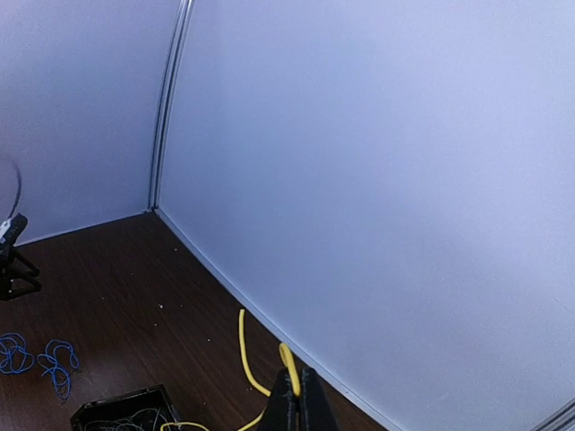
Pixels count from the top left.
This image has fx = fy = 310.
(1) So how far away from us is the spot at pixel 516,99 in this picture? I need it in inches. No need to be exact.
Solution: about 13 inches
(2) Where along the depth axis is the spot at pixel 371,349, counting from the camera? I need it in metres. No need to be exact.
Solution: about 0.57 metres
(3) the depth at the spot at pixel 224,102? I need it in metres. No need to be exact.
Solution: about 0.69 metres
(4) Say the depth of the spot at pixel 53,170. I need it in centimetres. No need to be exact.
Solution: about 68 centimetres
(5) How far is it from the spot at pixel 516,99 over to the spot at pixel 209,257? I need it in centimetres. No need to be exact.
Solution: about 80 centimetres
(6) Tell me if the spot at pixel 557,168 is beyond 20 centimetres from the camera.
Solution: yes
